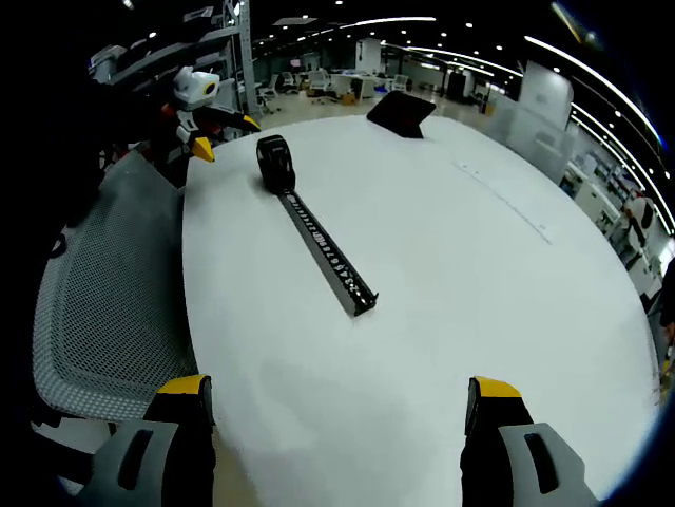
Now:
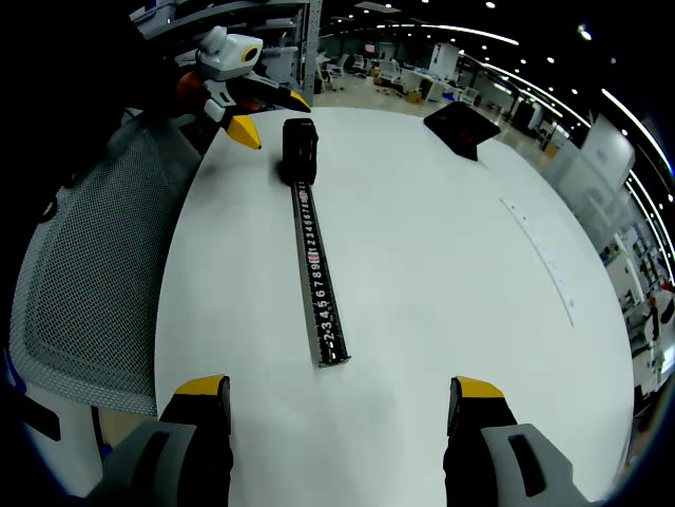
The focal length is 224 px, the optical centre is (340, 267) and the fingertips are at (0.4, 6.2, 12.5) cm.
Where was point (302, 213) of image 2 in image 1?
[297, 212]
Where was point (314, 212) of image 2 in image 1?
[306, 208]
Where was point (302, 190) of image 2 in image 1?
[288, 195]
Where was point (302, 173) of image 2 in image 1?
[283, 182]
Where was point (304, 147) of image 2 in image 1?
[282, 159]
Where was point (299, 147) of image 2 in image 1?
[278, 160]
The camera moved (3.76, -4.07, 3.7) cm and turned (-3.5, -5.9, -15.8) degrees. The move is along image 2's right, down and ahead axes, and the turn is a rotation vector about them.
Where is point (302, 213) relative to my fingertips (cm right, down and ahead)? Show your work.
Match in image 1: (297, 212)
Lens distortion: small
With the camera's turn undone = (297, 212) rotated by (3.5, 5.9, 15.8) degrees = (338, 191)
Parallax in x = 338 - 302 = 36 px
Pixels from centre = 338 - 340 = -2 px
Depth = (focal length * move right - pixels from centre * move ahead) / parallax = (224 * 3.76 - (-2) * 3.7) / 36 = (842.24 - (-7.4)) / 36 = 849.64 / 36 = 23.6 cm
Right of the camera: about -4.2 cm
Down from the camera: about -5.9 cm
From the fingertips = (right, down, depth) - fingertips = (-4.2, -5.9, 23.6) - (0.4, 6.2, 12.5) = (-4.6, -12.1, 11.1) cm
Between the fingers? no
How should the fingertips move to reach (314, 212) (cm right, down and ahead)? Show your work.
Match in image 1: (306, 208)
Lens distortion: small
With the camera's turn undone = (306, 208) rotated by (3.5, 5.9, 15.8) degrees = (348, 190)
Parallax in x = 348 - 314 = 34 px
Pixels from centre = 348 - 340 = 8 px
Depth = (focal length * move right - pixels from centre * move ahead) / parallax = (224 * 3.76 - 8 * 3.7) / 34 = (842.24 - 29.6) / 34 = 812.64 / 34 = 23.9 cm
Right of the camera = (x - centre x) * depth / focal length = (314 - 340) * 23.9 / 224 = -2.8 cm
Down from the camera = (y - centre y) * depth / focal length = (212 - 267) * 23.9 / 224 = -5.9 cm
From the fingertips = (right, down, depth) - fingertips = (-2.8, -5.9, 23.9) - (0.4, 6.2, 12.5) = (-3.2, -12.1, 11.4) cm
Between the fingers? no
